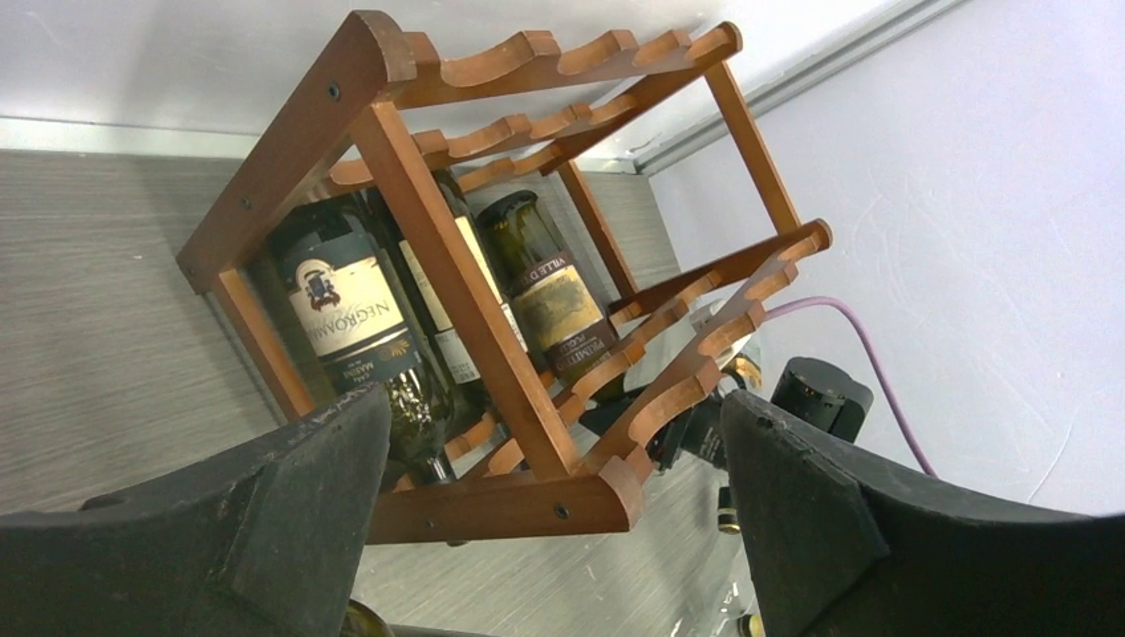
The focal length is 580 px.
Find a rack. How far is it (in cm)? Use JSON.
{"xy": [381, 73], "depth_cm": 21.7}
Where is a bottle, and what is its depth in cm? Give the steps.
Position in the image: (345, 291)
Edges: (324, 367), (412, 326)
Apparent size = √((412 - 324)² + (367 - 326)²) = 97 px
Real size ≈ 6.4 cm
Depth = focal length · real size / apparent size = 580 · 6.4 / 97 = 38.3 cm
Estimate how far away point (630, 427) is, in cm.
30.1
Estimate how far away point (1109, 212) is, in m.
0.593
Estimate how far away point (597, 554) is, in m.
0.585
